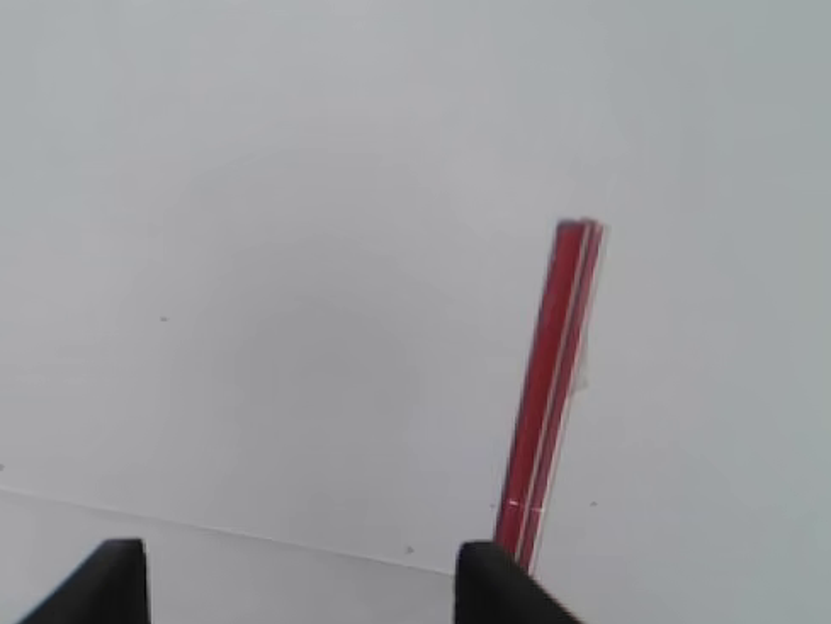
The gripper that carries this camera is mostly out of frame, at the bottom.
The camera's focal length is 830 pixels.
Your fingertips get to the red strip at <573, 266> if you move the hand 6.7cm to the right, 2.4cm up and 10.2cm forward.
